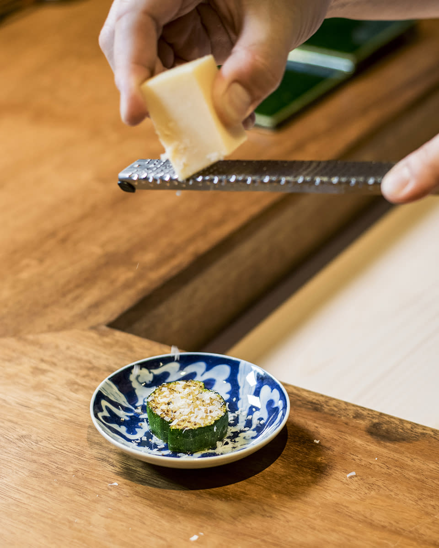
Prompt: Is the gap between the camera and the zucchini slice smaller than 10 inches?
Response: No.

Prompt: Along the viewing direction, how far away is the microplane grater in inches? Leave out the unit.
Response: 22.3

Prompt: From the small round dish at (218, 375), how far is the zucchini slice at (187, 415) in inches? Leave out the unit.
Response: 2.5

